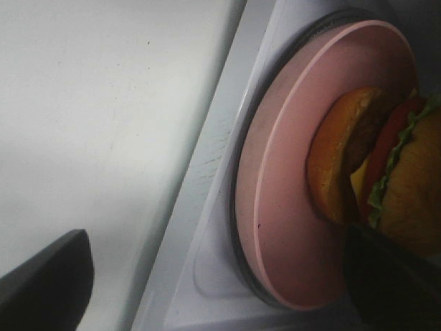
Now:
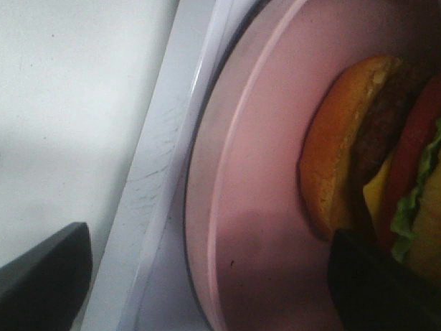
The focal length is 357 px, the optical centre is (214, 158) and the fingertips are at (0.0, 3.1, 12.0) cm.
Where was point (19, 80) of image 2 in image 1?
[127, 97]
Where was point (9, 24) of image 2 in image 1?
[125, 60]
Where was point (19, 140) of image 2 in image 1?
[123, 136]
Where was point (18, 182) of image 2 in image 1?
[119, 164]
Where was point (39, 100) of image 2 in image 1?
[137, 110]
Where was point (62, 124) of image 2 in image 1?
[148, 126]
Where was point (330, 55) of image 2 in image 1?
[332, 86]
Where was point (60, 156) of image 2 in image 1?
[145, 148]
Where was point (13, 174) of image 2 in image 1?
[117, 158]
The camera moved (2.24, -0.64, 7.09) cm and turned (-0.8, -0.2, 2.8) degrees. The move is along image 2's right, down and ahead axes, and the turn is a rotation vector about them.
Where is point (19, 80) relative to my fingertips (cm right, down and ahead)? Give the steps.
Same point in image 1: (127, 97)
Lens distortion: small
With the camera's turn undone = (127, 97) rotated by (0.8, 0.2, -2.8) degrees = (125, 96)
Disparity in x = 125 - 19 = 106 px
Pixels from centre = 125 - 214 = -89 px
Depth = (focal length * move right - pixels from centre * move ahead) / disparity = (357 * 2.24 - (-89) * 7.09) / 106 = (799.68 - (-631.01)) / 106 = 1430.69 / 106 = 13.5 cm
Right of the camera = (x - centre x) * depth / focal length = (19 - 214) * 13.5 / 357 = -7.4 cm
Down from the camera = (y - centre y) * depth / focal length = (80 - 158) * 13.5 / 357 = -2.9 cm
Offset = (right, down, depth) - fingertips = (-7.4, -2.9, 13.5) - (0.0, 3.1, 12.0) = (-7.4, -6.0, 1.5) cm
Between the fingers? no
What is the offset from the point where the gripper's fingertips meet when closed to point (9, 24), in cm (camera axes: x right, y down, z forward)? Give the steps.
Same point in image 1: (125, 60)
Lens distortion: small
With the camera's turn undone = (125, 60) rotated by (0.8, 0.2, -2.8) degrees = (121, 59)
Disparity in x = 121 - 9 = 112 px
Pixels from centre = 121 - 214 = -93 px
Depth = (focal length * move right - pixels from centre * move ahead) / disparity = (357 * 2.24 - (-93) * 7.09) / 112 = (799.68 - (-659.37)) / 112 = 1459.05 / 112 = 13.0 cm
Right of the camera ≈ -7.3 cm
Down from the camera ≈ -4.8 cm
Offset = (right, down, depth) - fingertips = (-7.3, -4.8, 13.0) - (0.0, 3.1, 12.0) = (-7.3, -7.9, 1.0) cm
Between the fingers? no
